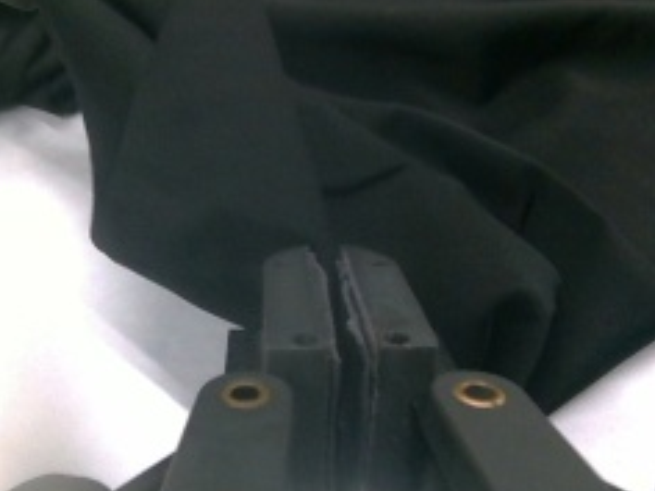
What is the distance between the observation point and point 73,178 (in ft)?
0.675

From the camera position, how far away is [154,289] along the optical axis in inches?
6.98

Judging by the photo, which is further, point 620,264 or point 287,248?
point 620,264

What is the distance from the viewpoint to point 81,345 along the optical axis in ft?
0.545

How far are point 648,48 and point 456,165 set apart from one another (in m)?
0.083

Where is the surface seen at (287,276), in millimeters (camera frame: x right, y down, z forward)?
(-7, 5, 94)

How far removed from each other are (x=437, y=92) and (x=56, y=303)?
0.469 feet

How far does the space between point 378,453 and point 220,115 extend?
73 millimetres

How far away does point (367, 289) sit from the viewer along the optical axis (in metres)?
0.090

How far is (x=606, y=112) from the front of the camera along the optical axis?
0.208 metres

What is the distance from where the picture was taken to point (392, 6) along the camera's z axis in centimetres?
20.5

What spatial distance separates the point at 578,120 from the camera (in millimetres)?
207

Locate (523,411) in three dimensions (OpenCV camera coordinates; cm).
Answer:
(2.1, 1.8, 6.6)

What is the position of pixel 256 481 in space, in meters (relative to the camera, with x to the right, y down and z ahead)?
(-0.006, 0.021, 0.053)

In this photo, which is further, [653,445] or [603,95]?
[603,95]

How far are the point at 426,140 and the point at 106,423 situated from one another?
12.4 centimetres

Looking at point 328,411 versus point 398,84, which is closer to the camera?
point 328,411

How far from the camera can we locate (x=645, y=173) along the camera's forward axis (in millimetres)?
193

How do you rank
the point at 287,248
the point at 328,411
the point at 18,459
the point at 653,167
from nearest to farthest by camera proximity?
the point at 328,411
the point at 287,248
the point at 18,459
the point at 653,167

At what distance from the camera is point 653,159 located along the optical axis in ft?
0.642

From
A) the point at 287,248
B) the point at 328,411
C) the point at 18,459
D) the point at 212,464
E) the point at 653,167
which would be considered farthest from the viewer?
the point at 653,167

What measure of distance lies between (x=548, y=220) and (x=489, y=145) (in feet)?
0.091

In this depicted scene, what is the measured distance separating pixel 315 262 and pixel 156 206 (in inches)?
1.59
